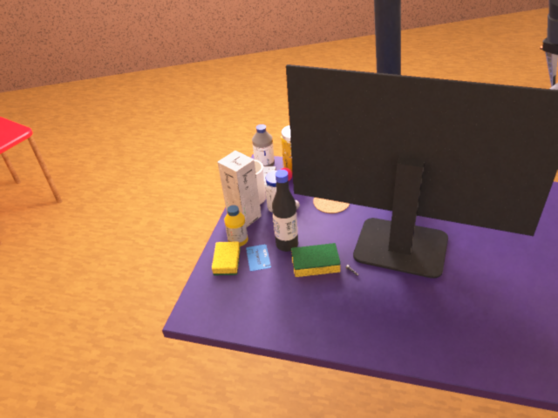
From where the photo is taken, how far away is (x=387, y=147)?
1.102 m

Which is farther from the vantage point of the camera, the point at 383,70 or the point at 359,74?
the point at 383,70

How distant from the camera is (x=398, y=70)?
4.132 feet

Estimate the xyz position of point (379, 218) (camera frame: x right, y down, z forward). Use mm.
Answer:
(277, 25, 1373)

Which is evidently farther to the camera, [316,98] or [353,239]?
[353,239]

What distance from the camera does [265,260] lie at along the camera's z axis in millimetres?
1279

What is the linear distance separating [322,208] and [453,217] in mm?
382

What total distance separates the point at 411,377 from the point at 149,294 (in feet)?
4.807

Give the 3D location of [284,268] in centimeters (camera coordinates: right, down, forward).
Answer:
(1.4, 15.0, 125.5)

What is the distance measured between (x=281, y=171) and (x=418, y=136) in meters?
0.321

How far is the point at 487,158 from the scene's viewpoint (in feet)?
3.390

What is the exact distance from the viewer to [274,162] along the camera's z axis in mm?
1597

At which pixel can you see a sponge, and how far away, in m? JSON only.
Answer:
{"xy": [316, 259], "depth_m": 1.227}

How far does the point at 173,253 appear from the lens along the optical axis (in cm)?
239.5

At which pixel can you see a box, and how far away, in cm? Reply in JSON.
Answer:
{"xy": [240, 185], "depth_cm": 128.5}

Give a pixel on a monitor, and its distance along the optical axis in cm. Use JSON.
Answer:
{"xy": [422, 156], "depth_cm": 108.5}

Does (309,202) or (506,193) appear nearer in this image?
(506,193)

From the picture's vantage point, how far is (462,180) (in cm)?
108.9

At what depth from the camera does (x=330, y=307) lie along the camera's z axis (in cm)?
115.2

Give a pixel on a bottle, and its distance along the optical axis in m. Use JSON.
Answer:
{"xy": [263, 146], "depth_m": 1.530}

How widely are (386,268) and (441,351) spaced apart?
0.249 metres
